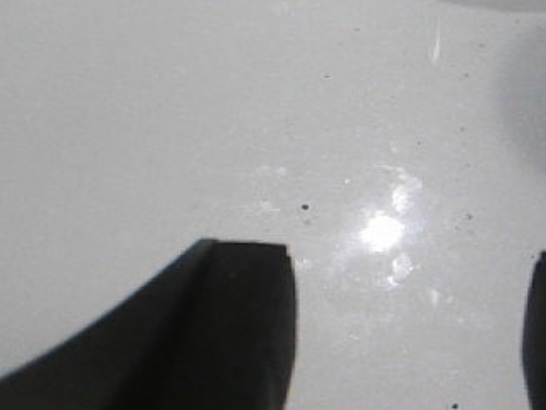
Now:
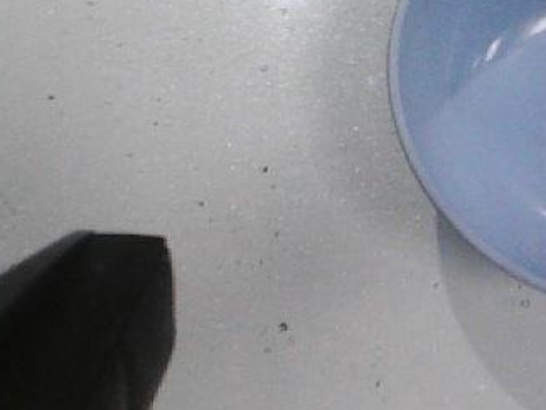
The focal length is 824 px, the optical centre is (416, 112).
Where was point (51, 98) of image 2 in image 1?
[327, 77]
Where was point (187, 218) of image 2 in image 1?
[409, 149]
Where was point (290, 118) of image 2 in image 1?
[482, 102]
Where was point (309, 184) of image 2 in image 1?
[492, 139]
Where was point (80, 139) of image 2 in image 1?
[343, 100]
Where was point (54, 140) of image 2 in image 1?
[326, 99]
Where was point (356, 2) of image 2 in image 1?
[529, 45]
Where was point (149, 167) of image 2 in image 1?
[386, 119]
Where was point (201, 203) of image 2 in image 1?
[419, 142]
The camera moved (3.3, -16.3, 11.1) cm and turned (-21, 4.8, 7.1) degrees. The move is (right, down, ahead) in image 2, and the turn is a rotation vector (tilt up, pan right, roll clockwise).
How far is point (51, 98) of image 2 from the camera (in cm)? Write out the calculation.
In image 1: (327, 77)
Lens distortion: small
Corrected for the turn = (327, 77) rotated by (21, -4.8, -7.1) degrees = (221, -230)
Parallax in y = -230 - 98 = -328 px
Pixels from centre = -230 - 112 = -342 px
Depth = (focal length * move down - pixels from centre * move ahead) / parallax = (824 * (-16.3) - (-342) * 11.1) / (-328) = (-13431.2 - (-3796.2)) / (-328) = -9635 / (-328) = 29.4 cm
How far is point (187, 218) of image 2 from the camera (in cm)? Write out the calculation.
In image 1: (409, 149)
Lens distortion: small
Corrected for the turn = (409, 149) rotated by (21, -4.8, -7.1) degrees = (322, -157)
Parallax in y = -157 - 218 = -375 px
Pixels from centre = -157 - 112 = -269 px
Depth = (focal length * move down - pixels from centre * move ahead) / parallax = (824 * (-16.3) - (-269) * 11.1) / (-375) = (-13431.2 - (-2985.9)) / (-375) = -10445.3 / (-375) = 27.9 cm
